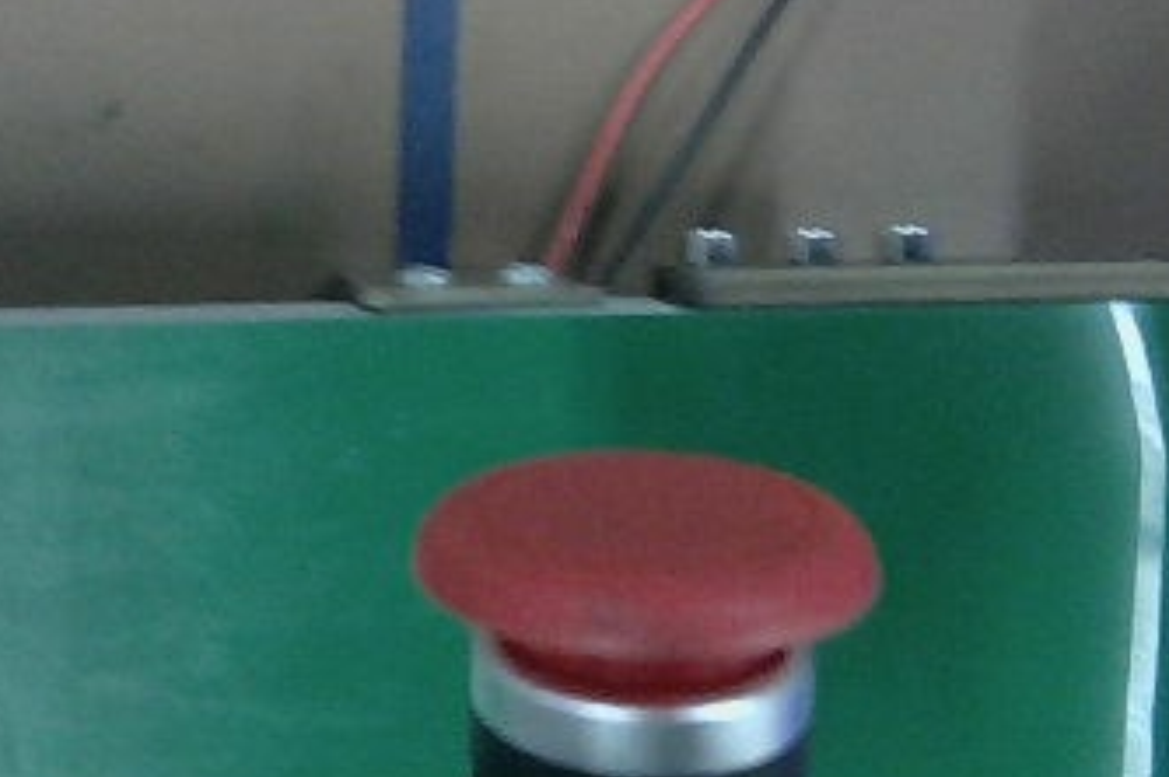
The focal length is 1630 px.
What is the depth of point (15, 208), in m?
0.285
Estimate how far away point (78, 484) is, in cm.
22.3
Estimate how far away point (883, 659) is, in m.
0.238
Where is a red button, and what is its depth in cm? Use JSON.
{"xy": [631, 575], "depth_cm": 13.9}
